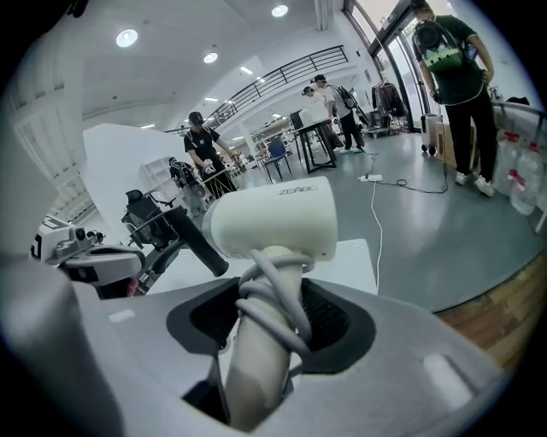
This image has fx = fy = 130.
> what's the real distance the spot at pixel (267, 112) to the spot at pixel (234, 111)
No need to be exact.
~63 in.
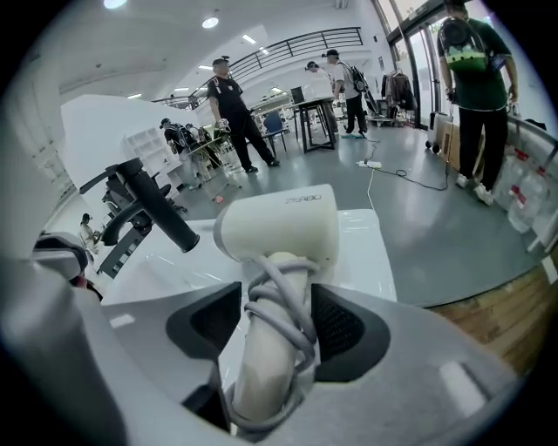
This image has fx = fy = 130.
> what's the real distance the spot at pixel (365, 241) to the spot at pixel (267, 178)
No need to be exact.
~63 in.
